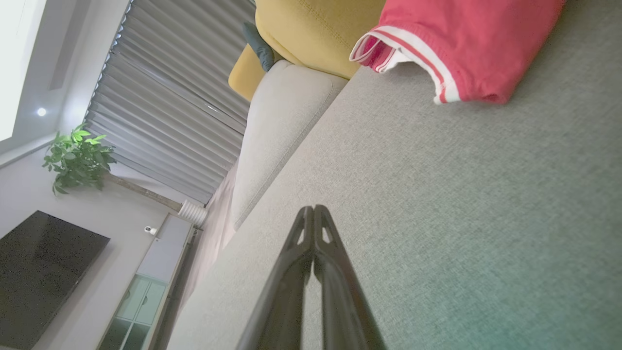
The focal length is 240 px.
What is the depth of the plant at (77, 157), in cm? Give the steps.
Physical size: about 64.7 cm
Endpoints: (69, 135), (90, 187)
Size in the image = sqrt((90 - 69)^2 + (187 - 135)^2) = 56 px
Depth = focal length * physical size / size in the image = 240 * 64.7 / 56 = 277.3 cm
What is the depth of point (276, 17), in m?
0.687
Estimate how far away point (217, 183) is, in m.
4.231
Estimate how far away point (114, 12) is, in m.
2.760
